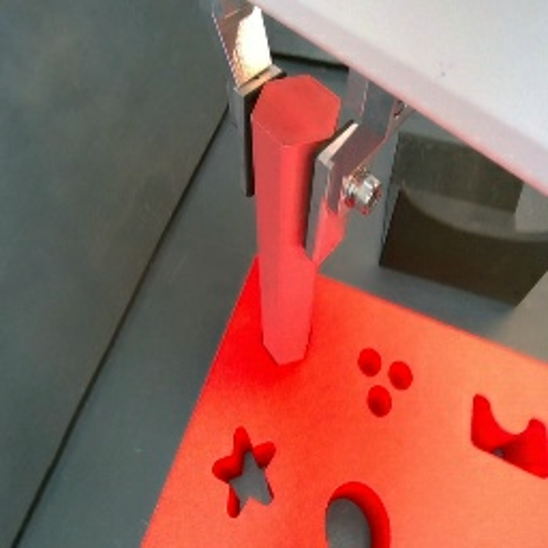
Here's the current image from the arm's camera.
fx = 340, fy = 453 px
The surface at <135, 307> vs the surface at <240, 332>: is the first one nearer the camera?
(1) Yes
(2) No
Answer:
(2) No
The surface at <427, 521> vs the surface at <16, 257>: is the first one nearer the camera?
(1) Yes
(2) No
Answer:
(1) Yes
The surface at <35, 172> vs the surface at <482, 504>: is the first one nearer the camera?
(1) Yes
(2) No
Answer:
(2) No
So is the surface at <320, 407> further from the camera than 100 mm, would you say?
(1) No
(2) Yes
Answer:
(2) Yes
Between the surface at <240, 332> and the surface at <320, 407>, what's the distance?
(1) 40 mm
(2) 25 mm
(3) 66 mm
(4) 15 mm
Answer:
(3) 66 mm
